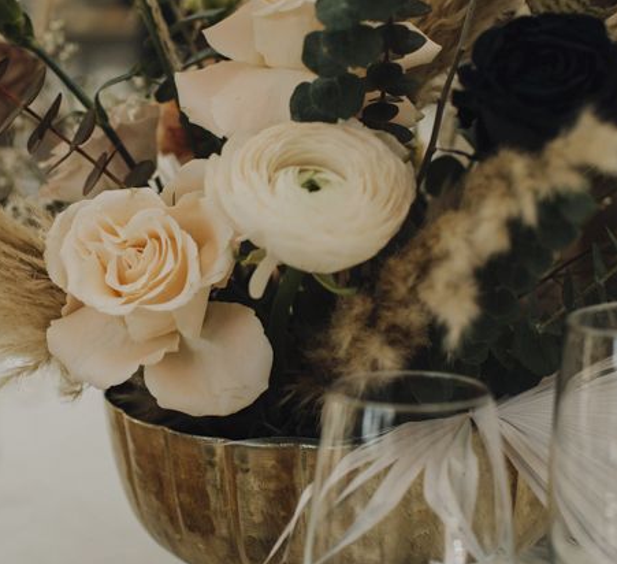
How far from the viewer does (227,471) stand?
2.13ft

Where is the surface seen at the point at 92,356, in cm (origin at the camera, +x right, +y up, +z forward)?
(-12, -4, 63)

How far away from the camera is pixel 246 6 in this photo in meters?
0.62

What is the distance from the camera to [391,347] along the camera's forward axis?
587 mm

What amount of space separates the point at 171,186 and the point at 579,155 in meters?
0.25

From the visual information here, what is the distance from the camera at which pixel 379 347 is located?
0.58 m

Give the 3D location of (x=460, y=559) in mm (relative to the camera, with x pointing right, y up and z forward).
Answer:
(63, -115, 490)

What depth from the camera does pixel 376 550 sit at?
0.51 metres

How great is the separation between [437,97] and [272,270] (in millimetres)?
172

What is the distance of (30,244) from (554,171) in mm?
327

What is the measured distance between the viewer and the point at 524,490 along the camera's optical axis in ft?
2.13

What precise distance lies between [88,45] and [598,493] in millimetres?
4404

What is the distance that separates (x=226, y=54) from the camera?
63cm

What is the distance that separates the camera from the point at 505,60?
531 millimetres

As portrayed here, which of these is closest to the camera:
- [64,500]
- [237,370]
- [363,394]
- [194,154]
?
[363,394]

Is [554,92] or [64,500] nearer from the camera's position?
[554,92]

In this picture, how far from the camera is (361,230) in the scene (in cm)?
54

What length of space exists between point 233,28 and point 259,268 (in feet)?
0.44

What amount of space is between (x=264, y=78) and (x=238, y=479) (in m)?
0.22

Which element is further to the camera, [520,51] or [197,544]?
[197,544]

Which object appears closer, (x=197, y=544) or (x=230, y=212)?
(x=230, y=212)

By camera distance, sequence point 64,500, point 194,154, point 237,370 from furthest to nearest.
point 64,500, point 194,154, point 237,370

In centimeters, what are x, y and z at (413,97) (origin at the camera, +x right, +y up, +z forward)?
(6, 10, 65)
